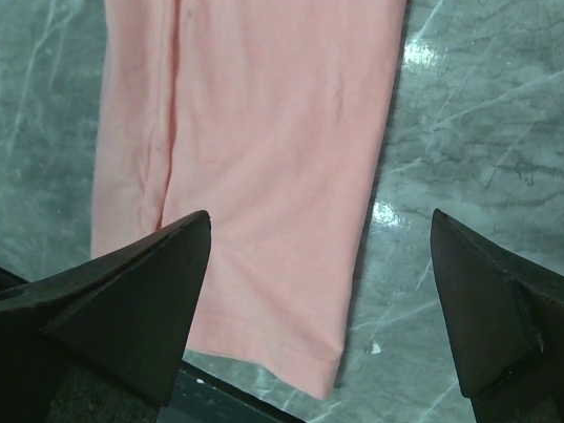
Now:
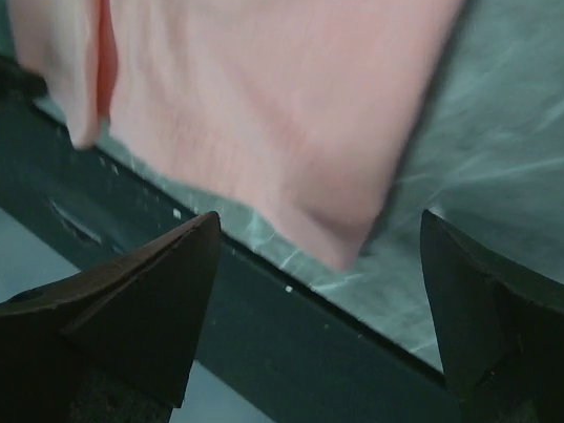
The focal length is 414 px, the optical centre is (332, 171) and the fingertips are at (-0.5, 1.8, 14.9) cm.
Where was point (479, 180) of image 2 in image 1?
[395, 321]
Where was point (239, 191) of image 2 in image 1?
[250, 354]
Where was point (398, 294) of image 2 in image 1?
[366, 412]
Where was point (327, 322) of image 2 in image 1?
out of view
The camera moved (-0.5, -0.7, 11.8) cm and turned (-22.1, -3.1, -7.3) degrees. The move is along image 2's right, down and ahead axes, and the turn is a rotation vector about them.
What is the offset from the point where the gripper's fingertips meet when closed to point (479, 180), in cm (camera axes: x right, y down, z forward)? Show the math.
Match in image 1: (395, 321)
Lens distortion: small
Corrected for the turn = (395, 321) rotated by (22.1, 3.1, 7.3) degrees = (405, 164)
Parallax in x = 405 - 479 = -74 px
Pixels from centre = 405 - 332 = 73 px
Depth = (focal length × move right - pixels from centre × move ahead) / parallax = (414 × (-0.5) - 73 × 11.8) / (-74) = (-207 - 861.4) / (-74) = -1068.4 / (-74) = 14.4 cm
Right of the camera = (x - centre x) × depth / focal length = (479 - 332) × 14.4 / 414 = 5.1 cm
Down from the camera = (y - centre y) × depth / focal length = (180 - 171) × 14.4 / 414 = 0.3 cm
From the fingertips = (right, down, depth) - fingertips = (5.1, 0.3, 14.4) - (-0.5, 1.8, 14.9) = (5.6, -1.5, -0.5) cm
If I closed now, would that point be between the fingertips? no
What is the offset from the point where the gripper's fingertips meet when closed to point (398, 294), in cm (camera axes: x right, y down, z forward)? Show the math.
Match in image 1: (366, 412)
Lens distortion: small
Corrected for the turn = (366, 412) rotated by (22.1, 3.1, 7.3) degrees = (365, 234)
Parallax in y = 234 - 294 = -60 px
Pixels from centre = 234 - 171 = 63 px
Depth = (focal length × move down - pixels from centre × move ahead) / parallax = (414 × (-0.7) - 63 × 11.8) / (-60) = (-289.8 - 743.4) / (-60) = -1033.2 / (-60) = 17.2 cm
Right of the camera = (x - centre x) × depth / focal length = (398 - 332) × 17.2 / 414 = 2.7 cm
Down from the camera = (y - centre y) × depth / focal length = (294 - 171) × 17.2 / 414 = 5.1 cm
From the fingertips = (right, down, depth) - fingertips = (2.7, 5.1, 17.2) - (-0.5, 1.8, 14.9) = (3.2, 3.3, 2.3) cm
If I closed now, would that point be between the fingertips? no
